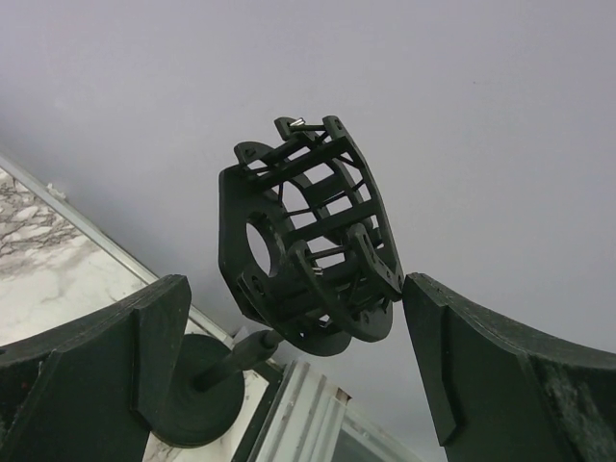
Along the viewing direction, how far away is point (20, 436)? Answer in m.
0.063 m
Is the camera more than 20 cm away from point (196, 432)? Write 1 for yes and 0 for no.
1
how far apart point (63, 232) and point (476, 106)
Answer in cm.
40.4 cm
